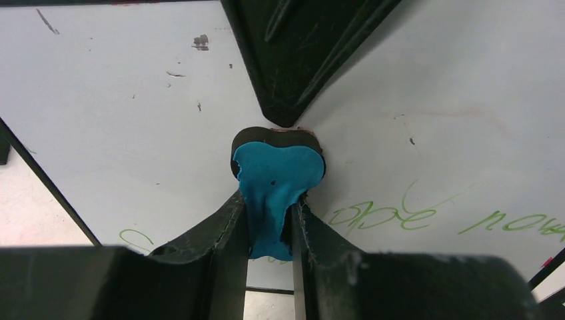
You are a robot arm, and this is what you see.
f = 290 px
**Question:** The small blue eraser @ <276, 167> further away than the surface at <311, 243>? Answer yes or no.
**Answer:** yes

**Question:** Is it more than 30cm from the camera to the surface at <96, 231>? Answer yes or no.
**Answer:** no

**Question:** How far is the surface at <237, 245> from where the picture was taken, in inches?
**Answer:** around 4.0in

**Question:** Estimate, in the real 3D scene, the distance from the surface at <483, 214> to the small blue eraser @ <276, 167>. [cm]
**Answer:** around 10.9cm

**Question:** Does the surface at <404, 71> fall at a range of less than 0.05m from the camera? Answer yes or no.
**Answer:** no

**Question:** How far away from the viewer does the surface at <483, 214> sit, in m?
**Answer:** around 0.143m

